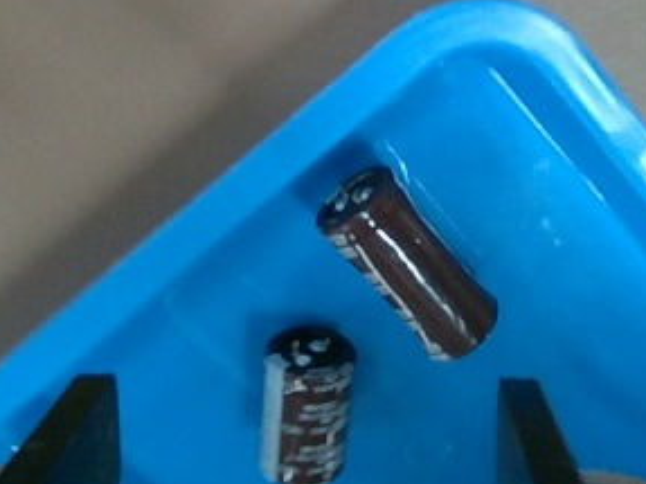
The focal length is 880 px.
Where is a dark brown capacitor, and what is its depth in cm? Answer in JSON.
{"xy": [370, 217], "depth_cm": 26.1}
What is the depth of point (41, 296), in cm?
29.6
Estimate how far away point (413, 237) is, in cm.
26.8
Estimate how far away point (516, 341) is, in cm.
31.2
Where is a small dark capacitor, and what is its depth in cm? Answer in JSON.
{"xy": [311, 361], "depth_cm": 28.4}
